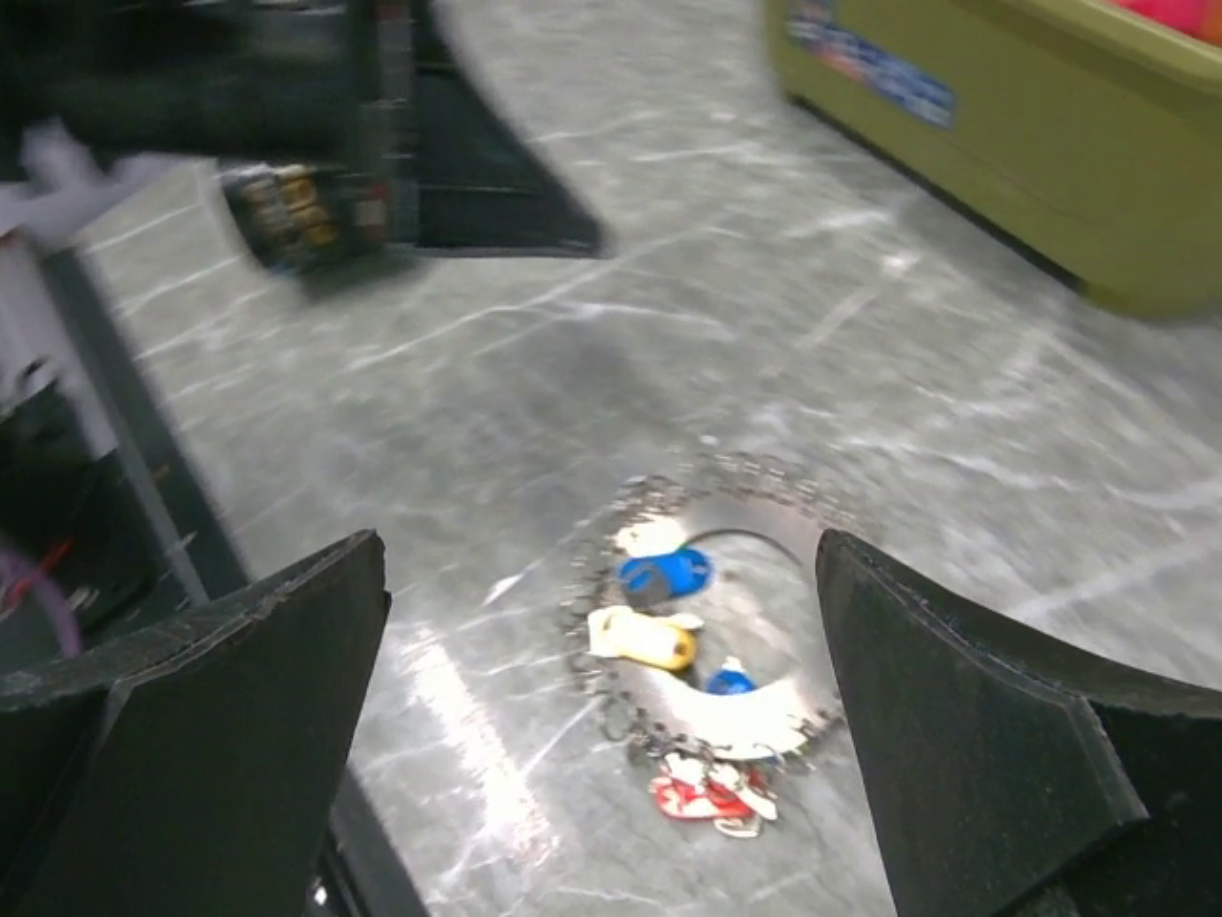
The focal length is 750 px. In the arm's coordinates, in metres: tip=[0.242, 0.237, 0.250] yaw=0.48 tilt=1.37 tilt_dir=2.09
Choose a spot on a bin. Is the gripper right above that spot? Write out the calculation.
Bin: at (1062, 115)
Spot straight below the gripper: (717, 724)
Error right in the picture ≈ 0.179 m
Error up in the picture ≈ 0.240 m
Picture right, in the arm's axes = (cos(yaw), sin(yaw)) = (cos(0.48), sin(0.48)) = (0.887, 0.462)
Picture up, in the arm's axes = (-sin(yaw), cos(yaw)) = (-0.462, 0.887)
Move = error right × picture right + error up × picture up = 0.179 × (0.887, 0.462) + 0.240 × (-0.462, 0.887) = (0.048, 0.296) m
New position = tip + move = (0.242, 0.237) + (0.048, 0.296) = (0.290, 0.533) m
Length of the move = √(0.048² + 0.296²) = 0.300 m
Lined up (within 0.02 m)? 0.300 ≥ 0.02, so no
